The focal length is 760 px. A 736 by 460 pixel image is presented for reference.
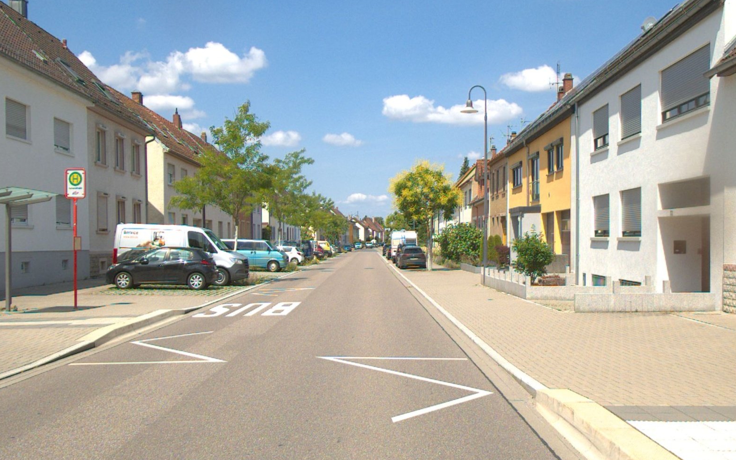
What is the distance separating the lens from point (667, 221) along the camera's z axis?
2042cm

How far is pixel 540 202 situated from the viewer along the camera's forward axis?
3632 centimetres

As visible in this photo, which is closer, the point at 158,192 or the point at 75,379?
the point at 75,379

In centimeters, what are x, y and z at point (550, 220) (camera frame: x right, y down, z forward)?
(864, -42, 3591)

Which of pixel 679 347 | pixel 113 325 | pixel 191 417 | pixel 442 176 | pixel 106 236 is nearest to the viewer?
pixel 191 417

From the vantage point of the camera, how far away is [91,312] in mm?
17951

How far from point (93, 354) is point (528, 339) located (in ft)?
22.5

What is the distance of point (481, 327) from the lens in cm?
1431

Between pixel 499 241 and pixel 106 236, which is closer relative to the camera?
pixel 106 236

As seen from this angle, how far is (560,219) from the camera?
33068 millimetres

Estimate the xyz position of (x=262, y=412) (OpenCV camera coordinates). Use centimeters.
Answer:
(-99, 163, 712)

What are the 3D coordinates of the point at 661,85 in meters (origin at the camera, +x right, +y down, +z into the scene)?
(7.92, -3.72, 20.42)

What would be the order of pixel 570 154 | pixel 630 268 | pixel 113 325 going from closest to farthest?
1. pixel 113 325
2. pixel 630 268
3. pixel 570 154

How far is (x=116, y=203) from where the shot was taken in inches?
1445

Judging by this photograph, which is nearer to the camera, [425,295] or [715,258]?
[715,258]

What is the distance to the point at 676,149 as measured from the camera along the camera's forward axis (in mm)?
19257

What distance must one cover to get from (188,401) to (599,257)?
21.1m

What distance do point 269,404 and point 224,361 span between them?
2986 millimetres

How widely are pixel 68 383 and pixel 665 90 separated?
16.8m

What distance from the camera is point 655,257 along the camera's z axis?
20644 millimetres

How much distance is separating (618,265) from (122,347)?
16.8 metres

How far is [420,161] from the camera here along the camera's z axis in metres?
45.1

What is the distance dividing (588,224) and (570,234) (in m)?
2.43
